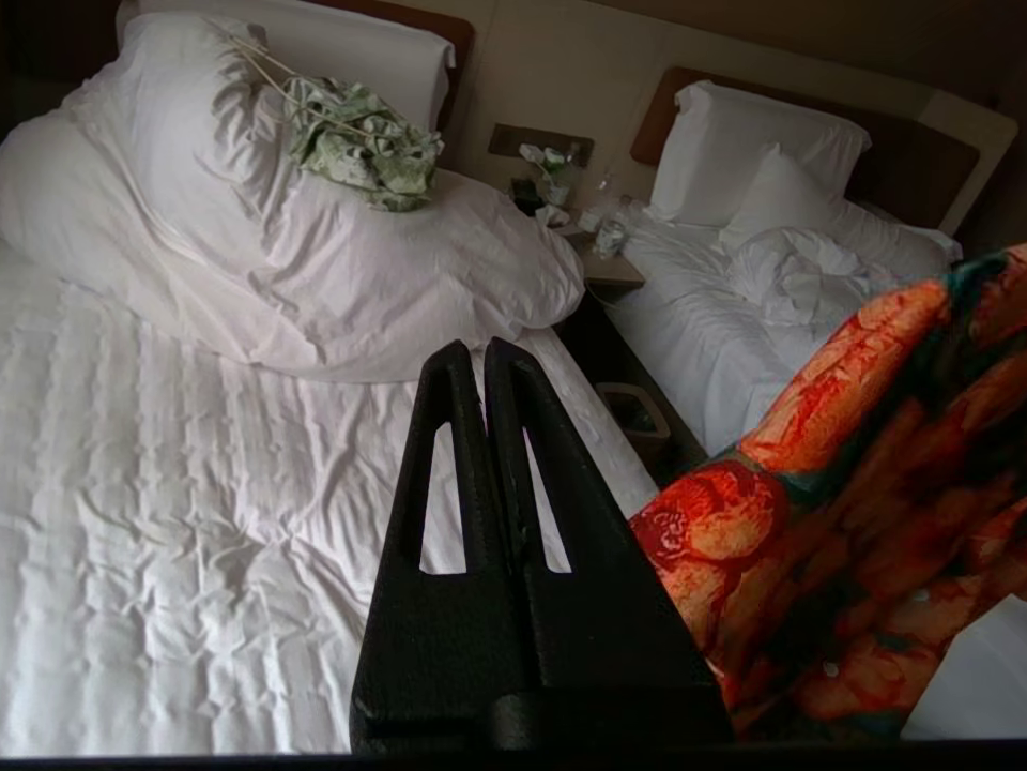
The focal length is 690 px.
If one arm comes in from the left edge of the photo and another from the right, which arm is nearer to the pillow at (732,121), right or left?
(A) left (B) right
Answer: B
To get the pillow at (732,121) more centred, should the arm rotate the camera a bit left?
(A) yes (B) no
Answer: B
